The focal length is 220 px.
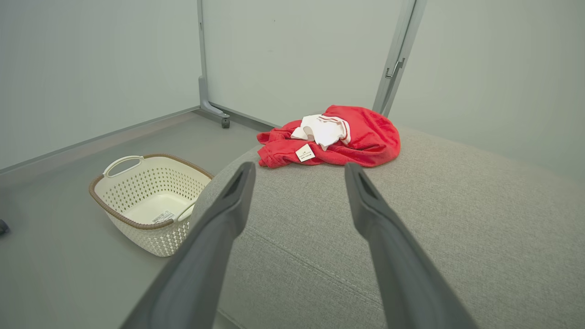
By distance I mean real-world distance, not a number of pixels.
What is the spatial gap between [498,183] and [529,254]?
139 millimetres

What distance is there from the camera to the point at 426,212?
289 millimetres

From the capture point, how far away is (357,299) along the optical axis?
9.28 inches

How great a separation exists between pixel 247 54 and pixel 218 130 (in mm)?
406

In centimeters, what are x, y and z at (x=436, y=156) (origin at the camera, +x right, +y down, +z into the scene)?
(26.7, -0.4, 40.9)

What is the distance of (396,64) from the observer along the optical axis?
0.748m

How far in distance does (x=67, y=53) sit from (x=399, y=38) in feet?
3.543

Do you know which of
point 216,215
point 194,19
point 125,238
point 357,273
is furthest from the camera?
point 194,19

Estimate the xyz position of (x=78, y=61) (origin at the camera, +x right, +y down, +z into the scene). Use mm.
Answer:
(-729, -330, 717)

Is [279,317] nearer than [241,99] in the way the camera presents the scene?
Yes

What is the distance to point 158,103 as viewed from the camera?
1.026 m

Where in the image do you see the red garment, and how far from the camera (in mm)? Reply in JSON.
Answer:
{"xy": [361, 142], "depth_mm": 372}

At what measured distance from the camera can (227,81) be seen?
112.1 centimetres

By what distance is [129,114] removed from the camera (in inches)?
36.77

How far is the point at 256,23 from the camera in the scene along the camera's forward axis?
907mm

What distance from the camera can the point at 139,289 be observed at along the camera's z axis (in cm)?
48.6

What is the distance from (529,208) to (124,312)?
2.457ft

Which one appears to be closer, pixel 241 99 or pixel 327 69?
pixel 327 69
